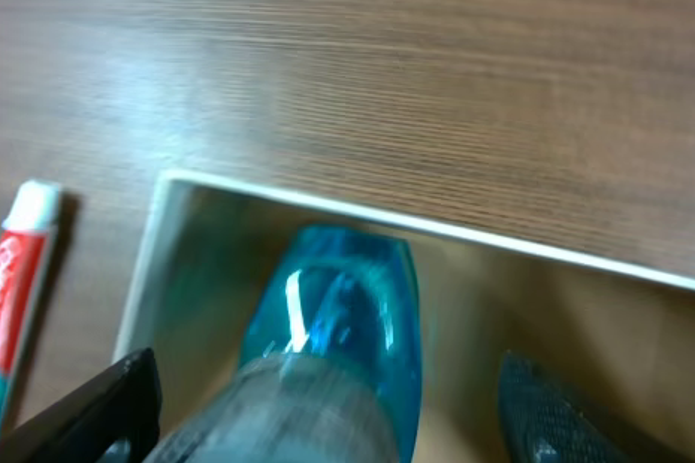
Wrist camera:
To line the gripper up with the toothpaste tube located at [2, 330], it needs to move 165 millimeters to the left.
In the pointing direction, the distance still to close between the jaws and the toothpaste tube located at [2, 330] is 112 millimeters.
